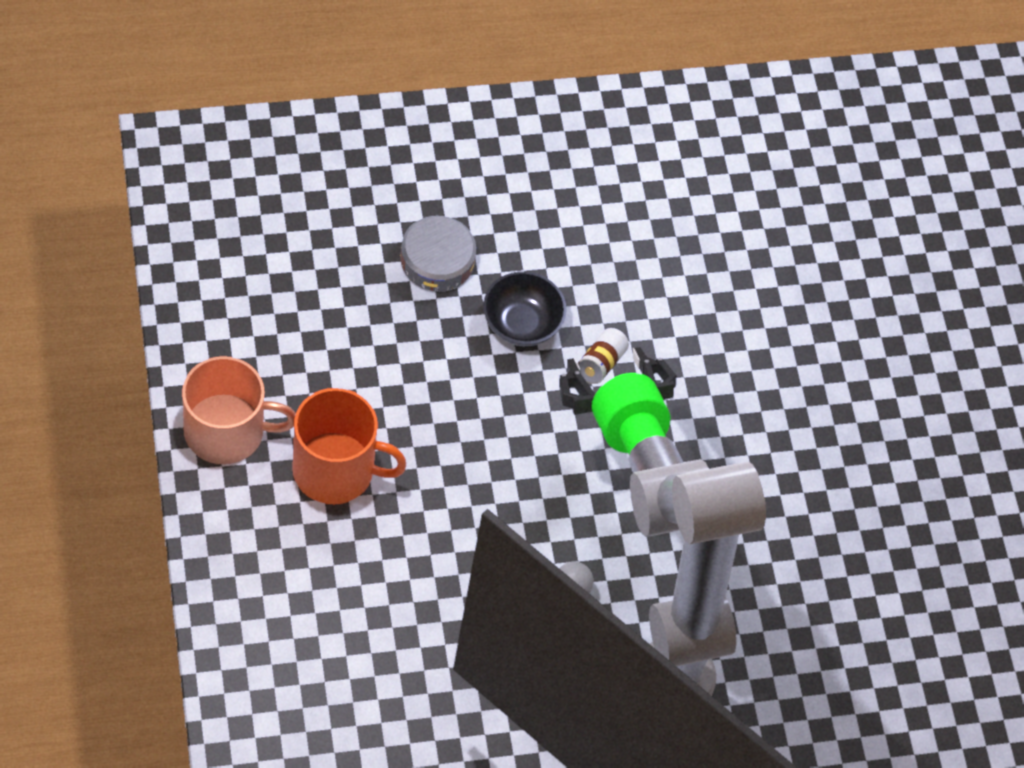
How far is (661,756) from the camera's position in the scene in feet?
8.117

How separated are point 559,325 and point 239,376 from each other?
366 mm

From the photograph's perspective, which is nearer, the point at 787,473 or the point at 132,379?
the point at 787,473

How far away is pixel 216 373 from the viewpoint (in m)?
2.904

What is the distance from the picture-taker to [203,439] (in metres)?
2.871

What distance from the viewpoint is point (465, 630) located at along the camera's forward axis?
260.8 centimetres

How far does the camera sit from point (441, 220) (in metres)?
3.046

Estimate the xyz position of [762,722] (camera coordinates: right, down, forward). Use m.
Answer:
(0.265, 0.358, 2.825)

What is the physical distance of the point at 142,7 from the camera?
13.437 feet

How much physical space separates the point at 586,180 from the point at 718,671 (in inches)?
24.75

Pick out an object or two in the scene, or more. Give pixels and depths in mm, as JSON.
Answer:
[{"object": "battery", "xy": [603, 355], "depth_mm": 2847}, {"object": "mug", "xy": [338, 446], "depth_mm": 2931}]

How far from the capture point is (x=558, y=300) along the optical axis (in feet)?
9.917

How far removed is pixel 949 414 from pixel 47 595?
4.249 feet

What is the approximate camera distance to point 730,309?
306.5 cm

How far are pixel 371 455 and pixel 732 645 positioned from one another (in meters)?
0.448

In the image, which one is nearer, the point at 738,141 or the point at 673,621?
the point at 673,621

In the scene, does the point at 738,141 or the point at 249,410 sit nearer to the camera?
the point at 249,410

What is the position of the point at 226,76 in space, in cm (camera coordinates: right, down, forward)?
(-43.3, -46.6, 404.9)
